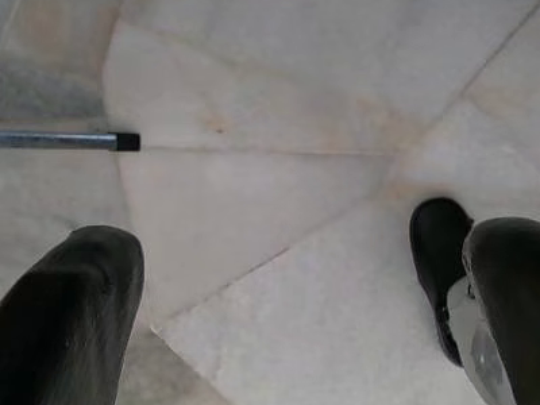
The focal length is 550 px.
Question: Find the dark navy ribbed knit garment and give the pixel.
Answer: I can't tell, because I don't see any dark navy ribbed knit garment.

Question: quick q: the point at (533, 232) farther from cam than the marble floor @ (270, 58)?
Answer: nope

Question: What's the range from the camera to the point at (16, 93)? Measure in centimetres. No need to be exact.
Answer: Approximately 71 centimeters.

